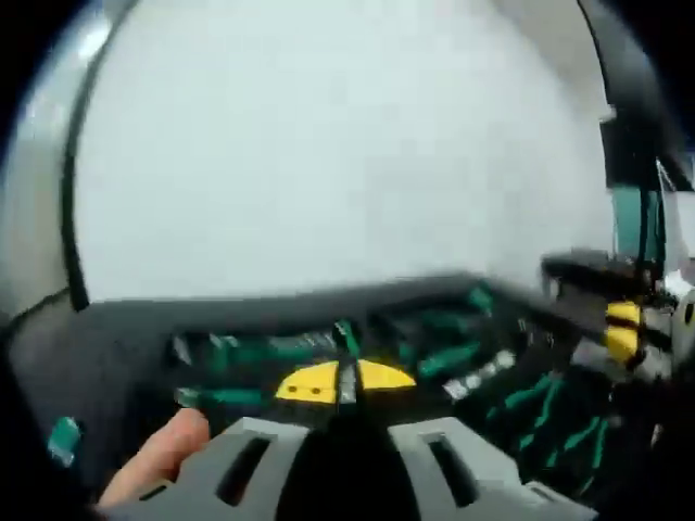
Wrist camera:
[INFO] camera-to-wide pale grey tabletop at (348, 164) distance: 43.2 cm
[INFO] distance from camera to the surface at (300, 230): 45.4 cm
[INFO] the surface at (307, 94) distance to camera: 37.5 cm
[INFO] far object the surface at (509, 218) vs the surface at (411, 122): The surface at (509, 218)
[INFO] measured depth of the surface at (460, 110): 43.0 cm
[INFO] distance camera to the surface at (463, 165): 47.0 cm
